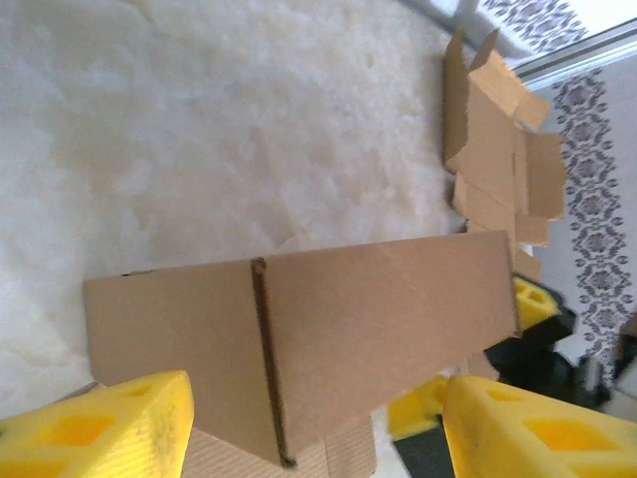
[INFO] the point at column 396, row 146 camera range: 41 cm
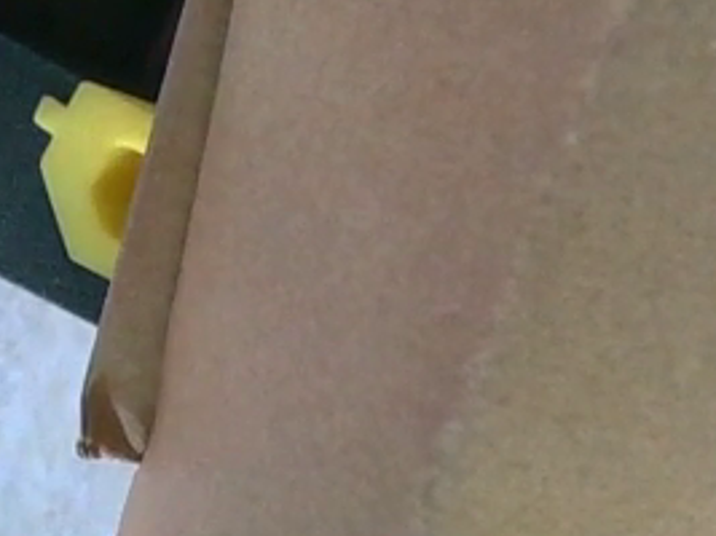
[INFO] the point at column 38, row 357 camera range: 53 cm
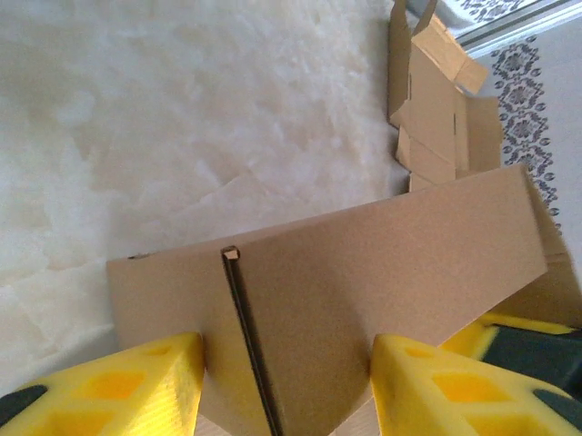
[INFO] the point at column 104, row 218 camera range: 21 cm
